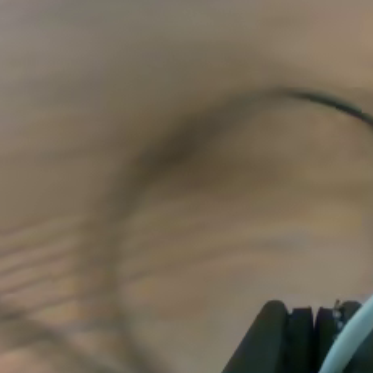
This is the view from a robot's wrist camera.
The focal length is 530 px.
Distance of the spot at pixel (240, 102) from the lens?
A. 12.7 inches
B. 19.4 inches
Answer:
A
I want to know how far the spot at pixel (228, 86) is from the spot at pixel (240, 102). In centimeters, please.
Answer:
1.3 centimeters
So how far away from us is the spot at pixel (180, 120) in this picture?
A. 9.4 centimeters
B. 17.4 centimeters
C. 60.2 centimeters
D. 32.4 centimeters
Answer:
D
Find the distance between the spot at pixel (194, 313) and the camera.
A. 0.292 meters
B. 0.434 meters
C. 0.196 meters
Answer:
A
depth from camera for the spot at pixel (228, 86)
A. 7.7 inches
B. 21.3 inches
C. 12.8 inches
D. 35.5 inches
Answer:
C
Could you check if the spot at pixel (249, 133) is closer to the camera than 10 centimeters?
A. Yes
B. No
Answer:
B
